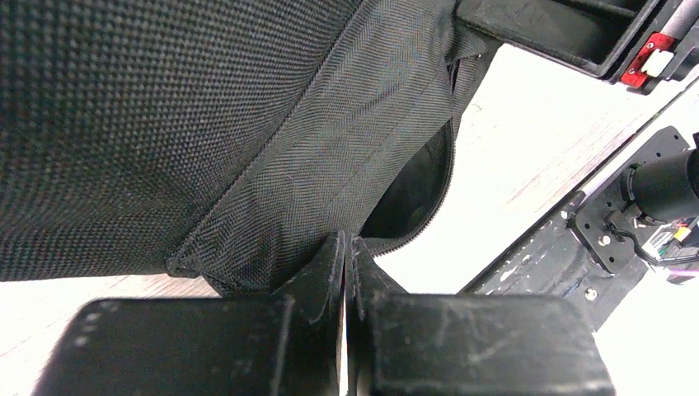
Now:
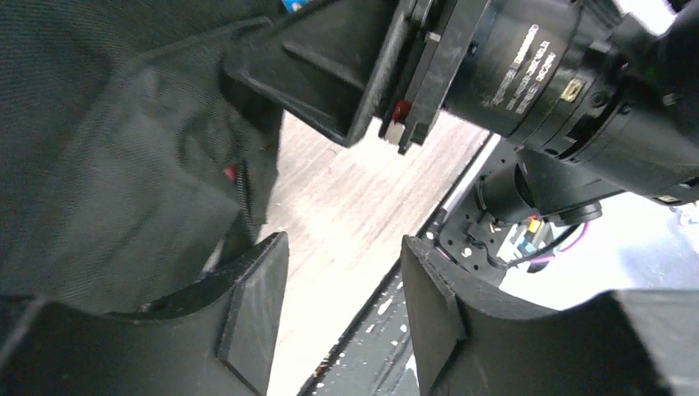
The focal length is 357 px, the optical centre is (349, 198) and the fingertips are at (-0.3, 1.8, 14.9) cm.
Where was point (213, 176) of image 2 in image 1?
[440, 73]
